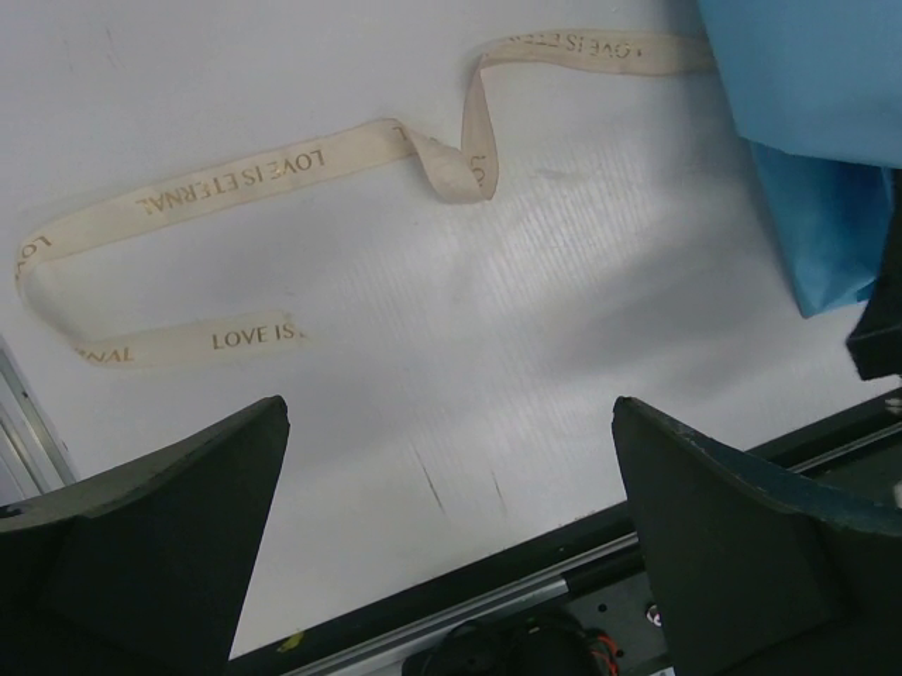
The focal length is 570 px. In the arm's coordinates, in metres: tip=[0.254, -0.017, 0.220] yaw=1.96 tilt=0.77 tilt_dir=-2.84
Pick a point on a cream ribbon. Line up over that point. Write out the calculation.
Cream ribbon: pixel (461, 175)
Spot straight below the gripper: (418, 346)
Offset right in the picture ≈ 0.026 m
Offset up in the picture ≈ 0.106 m
Picture right, in the arm's axes = (cos(yaw), sin(yaw)) = (cos(1.96), sin(1.96)) = (-0.379, 0.925)
Picture up, in the arm's axes = (-sin(yaw), cos(yaw)) = (-0.925, -0.379)
Move = offset right * picture right + offset up * picture up = 0.026 * (-0.379, 0.925) + 0.106 * (-0.925, -0.379) = (-0.108, -0.016) m
Target = tip + move = (0.254, -0.017) + (-0.108, -0.016) = (0.146, -0.033) m
Length of the move = sqrt((-0.108)^2 + (-0.016)^2) = 0.109 m
Lined up to begin with (within 0.02 m)? 0.109 >= 0.02, so no
